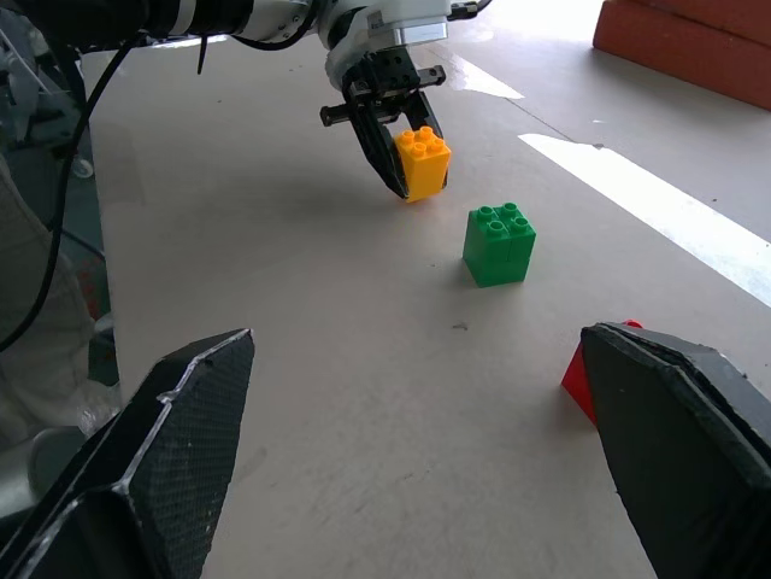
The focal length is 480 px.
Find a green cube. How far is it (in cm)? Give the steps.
Position in the image: (499, 234)
Edge pixels: (493, 207), (505, 282)
Span in the image = √((505 − 493)² + (282 − 207)²) = 76 px
Actual span ≈ 4.7 cm
Depth = focal length × actual span / span in the image = 480 × 4.7 / 76 = 29.7 cm
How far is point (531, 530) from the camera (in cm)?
19.3
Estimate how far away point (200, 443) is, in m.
0.07
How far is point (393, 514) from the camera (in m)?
0.20
